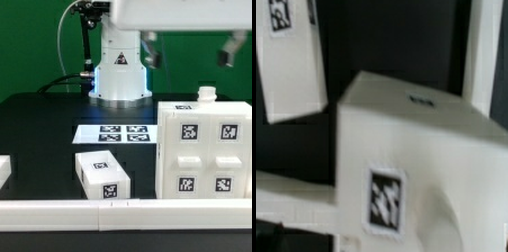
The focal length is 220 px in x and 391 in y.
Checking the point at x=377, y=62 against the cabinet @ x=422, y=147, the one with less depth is the cabinet @ x=422, y=147.
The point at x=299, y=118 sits 266 mm from the camera.
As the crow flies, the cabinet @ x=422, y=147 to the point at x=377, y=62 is 139 mm.
